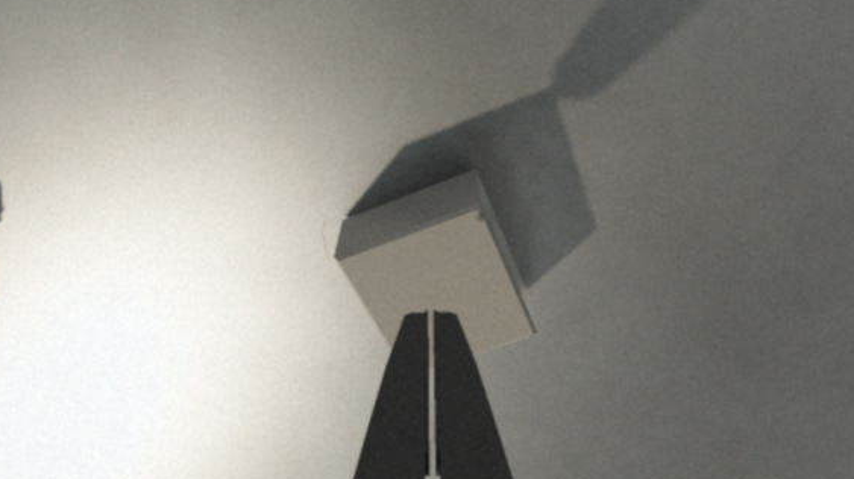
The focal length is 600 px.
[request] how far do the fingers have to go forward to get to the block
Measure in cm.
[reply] 1.8 cm forward.
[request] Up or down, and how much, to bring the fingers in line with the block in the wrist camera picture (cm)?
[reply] You need 0.4 cm up.
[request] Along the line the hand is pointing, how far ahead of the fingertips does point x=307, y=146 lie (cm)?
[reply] About 4.0 cm.
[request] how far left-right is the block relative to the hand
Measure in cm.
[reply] My estimate is 0.2 cm to the right.
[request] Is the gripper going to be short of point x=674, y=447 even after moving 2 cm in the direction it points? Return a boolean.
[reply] True
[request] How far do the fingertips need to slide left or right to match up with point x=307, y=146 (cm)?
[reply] 3.3 cm to the left, approximately.
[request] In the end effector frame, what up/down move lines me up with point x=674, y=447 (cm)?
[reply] It's 9.8 cm down.
